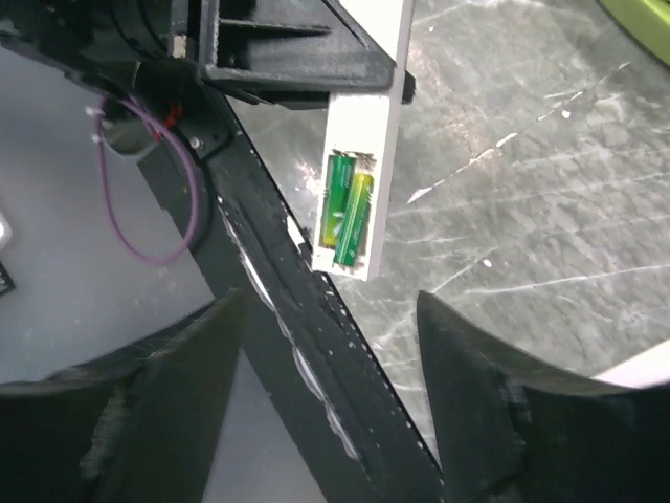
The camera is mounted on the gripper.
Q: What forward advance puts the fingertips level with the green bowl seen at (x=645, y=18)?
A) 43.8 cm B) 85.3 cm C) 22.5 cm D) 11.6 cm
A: C)
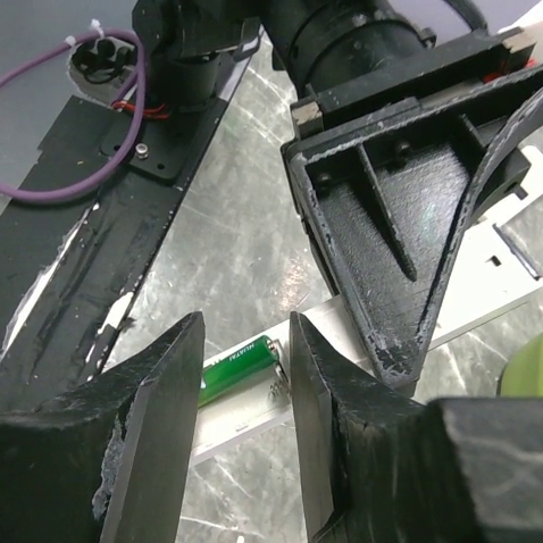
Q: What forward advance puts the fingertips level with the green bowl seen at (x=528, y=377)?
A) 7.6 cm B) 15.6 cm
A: A)
